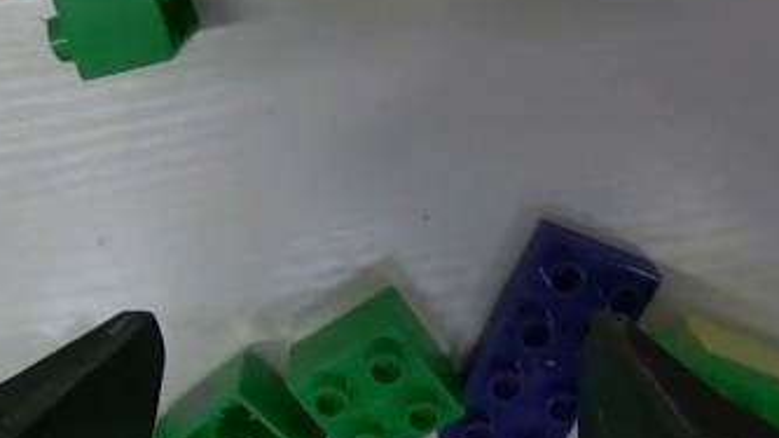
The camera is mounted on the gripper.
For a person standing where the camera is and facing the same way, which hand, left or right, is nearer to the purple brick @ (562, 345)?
right
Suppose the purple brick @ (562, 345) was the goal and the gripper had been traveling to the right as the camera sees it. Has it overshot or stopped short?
stopped short
